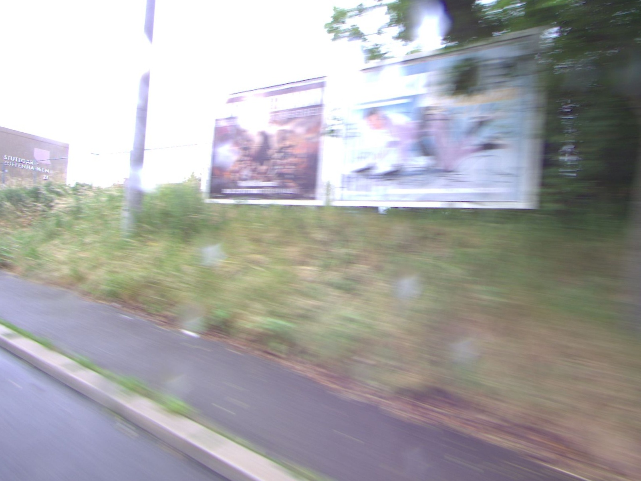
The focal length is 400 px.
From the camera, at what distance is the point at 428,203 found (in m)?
7.28

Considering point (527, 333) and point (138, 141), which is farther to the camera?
point (138, 141)

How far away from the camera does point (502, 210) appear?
6169 mm

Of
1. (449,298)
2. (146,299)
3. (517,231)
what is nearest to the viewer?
(449,298)

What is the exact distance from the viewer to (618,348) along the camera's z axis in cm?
378

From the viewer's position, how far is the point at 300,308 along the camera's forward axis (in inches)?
206

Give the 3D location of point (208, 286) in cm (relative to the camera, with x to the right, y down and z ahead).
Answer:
(-165, 66, 588)

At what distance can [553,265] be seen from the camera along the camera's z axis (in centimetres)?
528

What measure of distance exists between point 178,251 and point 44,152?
189 ft

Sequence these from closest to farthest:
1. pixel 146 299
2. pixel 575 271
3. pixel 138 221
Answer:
pixel 575 271 → pixel 146 299 → pixel 138 221

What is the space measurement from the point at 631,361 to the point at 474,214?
436 centimetres

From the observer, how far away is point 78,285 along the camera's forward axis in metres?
7.33

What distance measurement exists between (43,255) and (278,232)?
5.20m

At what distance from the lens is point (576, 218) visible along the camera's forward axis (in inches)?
239

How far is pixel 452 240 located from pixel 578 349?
2.79 m

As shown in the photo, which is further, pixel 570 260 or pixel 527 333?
pixel 570 260

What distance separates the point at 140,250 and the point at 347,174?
171 inches

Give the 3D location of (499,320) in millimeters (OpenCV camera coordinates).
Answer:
(2115, 906, 4592)

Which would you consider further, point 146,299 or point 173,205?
point 173,205

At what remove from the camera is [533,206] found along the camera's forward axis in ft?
20.7

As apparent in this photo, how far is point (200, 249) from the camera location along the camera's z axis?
7.31m

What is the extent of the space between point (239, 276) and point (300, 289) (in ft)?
4.68

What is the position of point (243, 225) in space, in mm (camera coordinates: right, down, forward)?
(-1552, -278, 8020)
